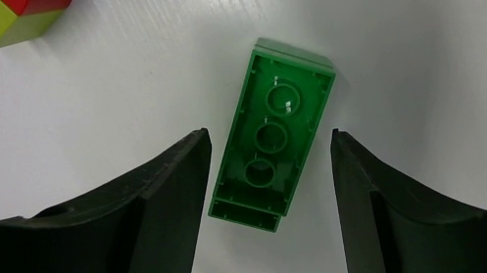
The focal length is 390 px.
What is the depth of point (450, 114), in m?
0.176
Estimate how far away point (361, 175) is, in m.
0.098
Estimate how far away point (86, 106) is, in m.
0.176
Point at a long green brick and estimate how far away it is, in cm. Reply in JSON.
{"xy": [288, 82], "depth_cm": 14.6}
